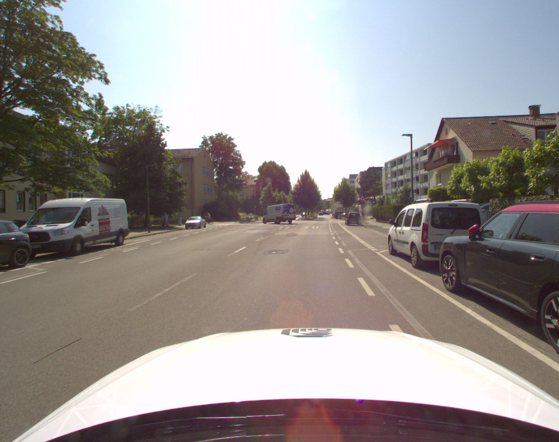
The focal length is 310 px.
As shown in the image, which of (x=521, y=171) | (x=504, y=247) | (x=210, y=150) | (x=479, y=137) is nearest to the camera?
(x=504, y=247)

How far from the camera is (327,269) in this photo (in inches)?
321

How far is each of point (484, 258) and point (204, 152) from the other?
223 feet

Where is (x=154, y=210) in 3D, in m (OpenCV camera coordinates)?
(-13.85, -1.20, 35.96)

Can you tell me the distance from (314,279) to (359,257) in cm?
378

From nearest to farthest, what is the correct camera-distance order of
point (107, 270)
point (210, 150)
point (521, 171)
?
point (107, 270), point (521, 171), point (210, 150)

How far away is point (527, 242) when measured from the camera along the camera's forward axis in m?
3.63

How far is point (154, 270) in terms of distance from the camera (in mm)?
8826

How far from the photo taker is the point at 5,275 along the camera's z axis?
9.17m

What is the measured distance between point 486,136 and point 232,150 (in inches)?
2168

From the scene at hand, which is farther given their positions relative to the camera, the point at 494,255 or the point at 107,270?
the point at 107,270

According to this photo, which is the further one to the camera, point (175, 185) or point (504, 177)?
point (175, 185)

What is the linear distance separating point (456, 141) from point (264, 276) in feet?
106

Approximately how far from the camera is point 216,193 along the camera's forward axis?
77.8 metres

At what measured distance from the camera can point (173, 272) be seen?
28.1 feet

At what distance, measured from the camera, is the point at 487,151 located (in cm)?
2755

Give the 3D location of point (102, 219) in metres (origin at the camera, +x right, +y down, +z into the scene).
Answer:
(-8.32, -0.11, 15.39)

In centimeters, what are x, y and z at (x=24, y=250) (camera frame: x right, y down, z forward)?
(-822, 92, 1077)

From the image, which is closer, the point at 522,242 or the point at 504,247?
the point at 522,242

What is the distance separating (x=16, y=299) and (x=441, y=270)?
26.9ft

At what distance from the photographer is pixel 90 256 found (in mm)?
12552

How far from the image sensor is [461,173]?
52.3 feet

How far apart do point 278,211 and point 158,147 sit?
16.6 m
